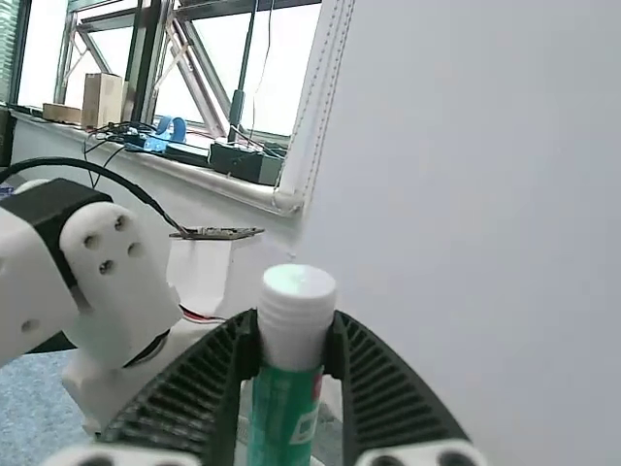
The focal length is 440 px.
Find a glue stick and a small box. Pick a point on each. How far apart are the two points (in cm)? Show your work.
Glue stick: at (298, 293), depth ≈ 11.6 cm
Small box: at (102, 107), depth ≈ 130.4 cm
Gap across the image ≈ 75.0 cm
Depth gap = 130.4 - 11.6 = 118.8 cm
Straight-line distance = √(gap across the image² + depth gap²) = √(75.0² + 118.8²) = 140.5 cm
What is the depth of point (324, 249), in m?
0.644
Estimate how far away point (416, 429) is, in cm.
8.3
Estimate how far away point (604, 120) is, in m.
0.421
